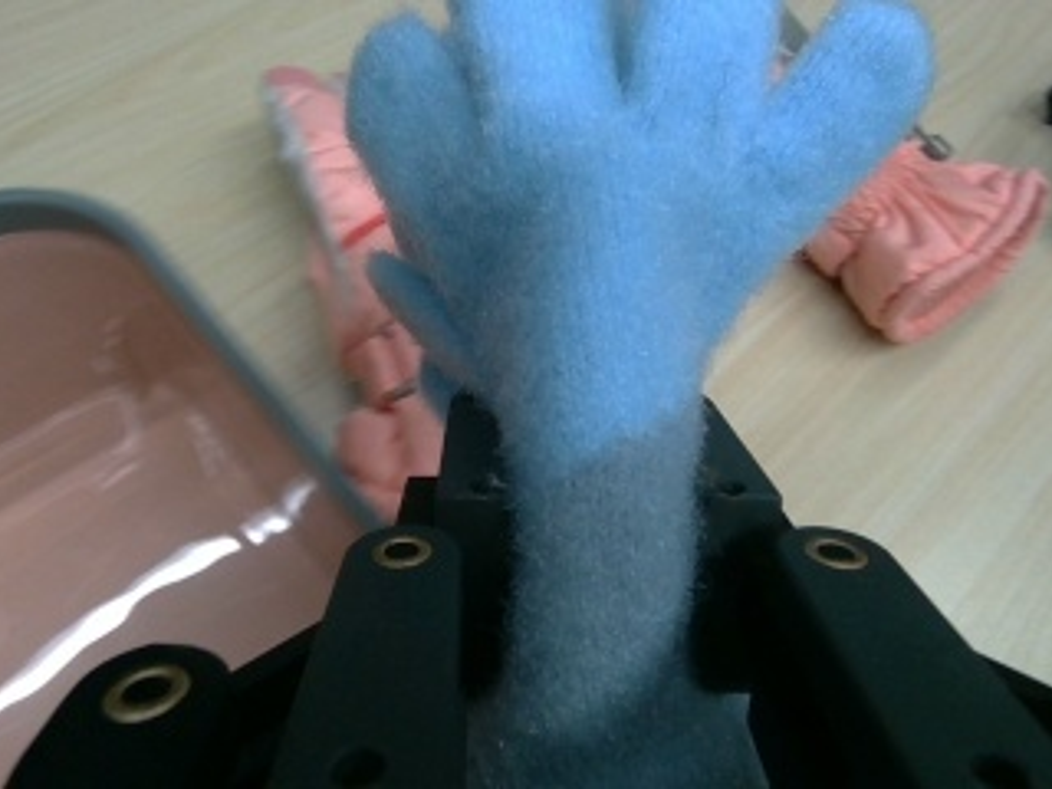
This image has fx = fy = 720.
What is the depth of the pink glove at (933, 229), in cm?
28.4
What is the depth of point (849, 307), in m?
0.309
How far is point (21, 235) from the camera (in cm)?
18.3
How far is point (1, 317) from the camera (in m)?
0.199
